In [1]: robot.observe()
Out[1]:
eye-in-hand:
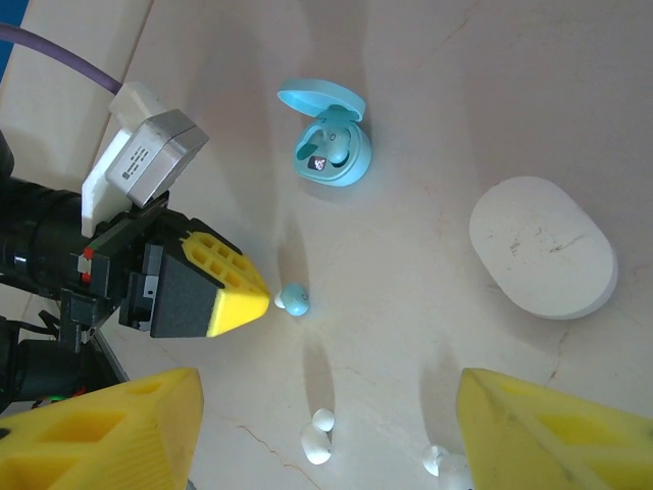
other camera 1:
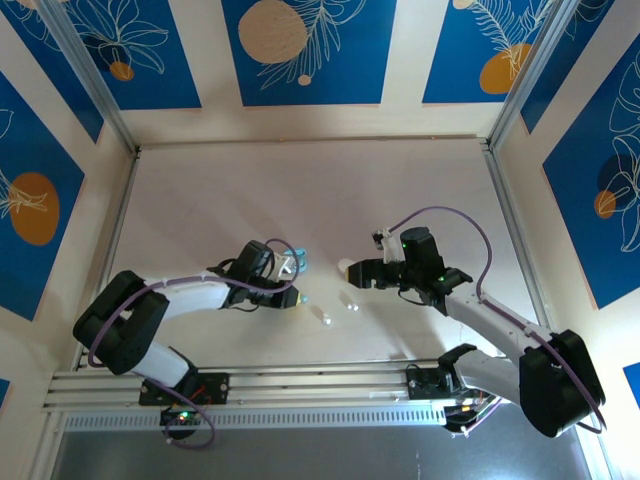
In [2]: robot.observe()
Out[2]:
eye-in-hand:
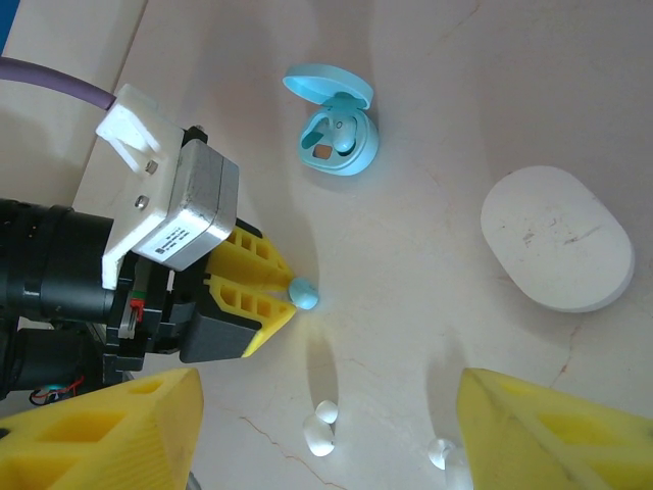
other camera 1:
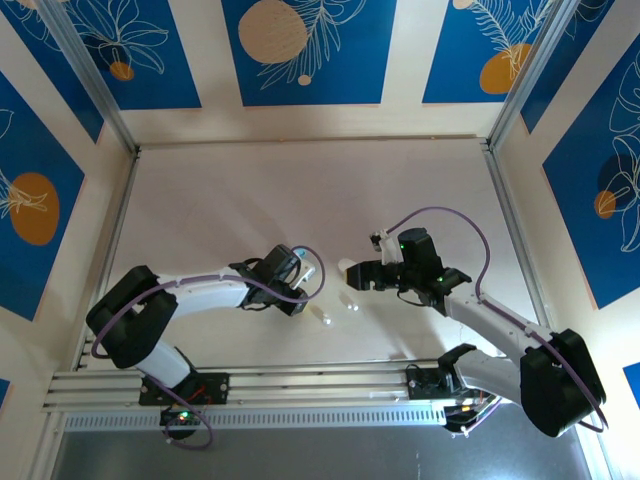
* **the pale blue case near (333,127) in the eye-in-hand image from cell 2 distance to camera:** 9.4 inches
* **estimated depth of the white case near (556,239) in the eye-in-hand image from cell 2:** 5.7 inches
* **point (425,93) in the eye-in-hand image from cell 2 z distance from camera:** 9.0 inches
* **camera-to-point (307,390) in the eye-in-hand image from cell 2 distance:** 9.3 inches
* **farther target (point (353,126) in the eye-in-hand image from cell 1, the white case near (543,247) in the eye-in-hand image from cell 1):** point (353,126) in the eye-in-hand image from cell 1
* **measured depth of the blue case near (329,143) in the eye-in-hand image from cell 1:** 9.5 inches
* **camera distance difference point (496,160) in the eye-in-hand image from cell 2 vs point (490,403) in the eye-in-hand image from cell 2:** 4.6 inches
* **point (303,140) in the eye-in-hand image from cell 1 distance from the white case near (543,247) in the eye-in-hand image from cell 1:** 6.6 inches
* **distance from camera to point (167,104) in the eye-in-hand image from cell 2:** 18.3 inches
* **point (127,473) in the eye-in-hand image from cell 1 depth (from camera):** 2.5 inches
